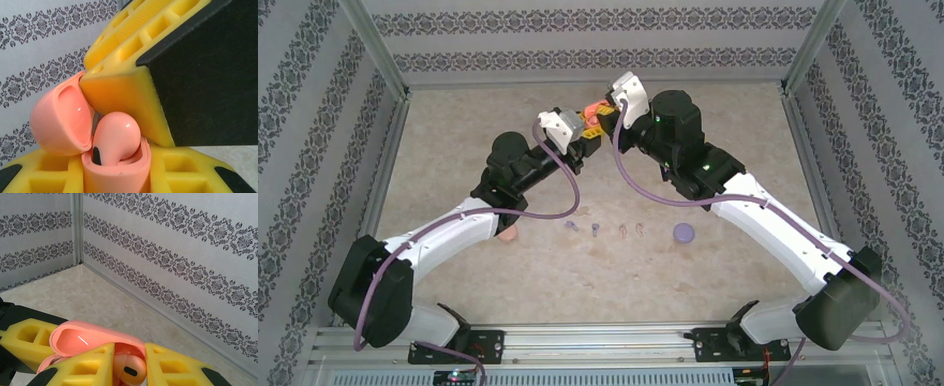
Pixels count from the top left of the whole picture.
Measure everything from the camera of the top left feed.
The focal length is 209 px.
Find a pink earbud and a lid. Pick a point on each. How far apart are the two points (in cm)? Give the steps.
Pink earbud: pixel (114, 135), depth ≈ 6.6 cm
Lid: pixel (59, 119), depth ≈ 6.4 cm
Offset in the image plane ≈ 1.8 cm
Depth offset = 6.6 - 6.4 = 0.2 cm
Straight-line distance = √(offset in the image plane² + depth offset²) = √(1.8² + 0.2²) = 1.8 cm
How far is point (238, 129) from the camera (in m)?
0.067
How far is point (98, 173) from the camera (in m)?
0.061
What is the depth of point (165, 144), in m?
0.072
